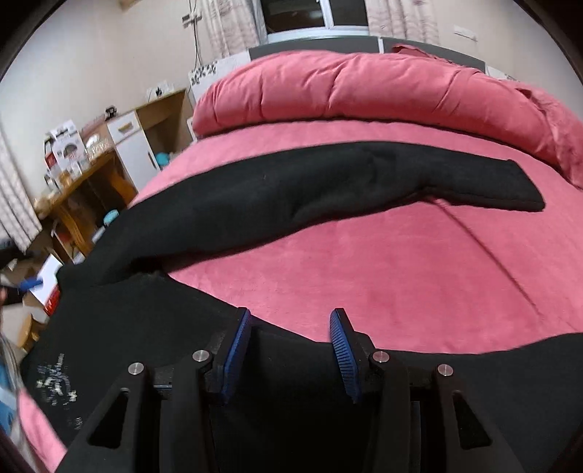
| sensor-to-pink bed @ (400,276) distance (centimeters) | 16.0 |
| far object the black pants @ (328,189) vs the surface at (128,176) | surface at (128,176) |
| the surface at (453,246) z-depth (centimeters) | 16.6 |
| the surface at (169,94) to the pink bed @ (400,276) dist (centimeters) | 215.3 |
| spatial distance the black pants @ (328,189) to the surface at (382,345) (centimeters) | 15.6 |
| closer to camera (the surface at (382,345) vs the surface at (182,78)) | surface at (382,345) |
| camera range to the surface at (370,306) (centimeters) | 14.9 |
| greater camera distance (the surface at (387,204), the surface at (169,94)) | surface at (169,94) |
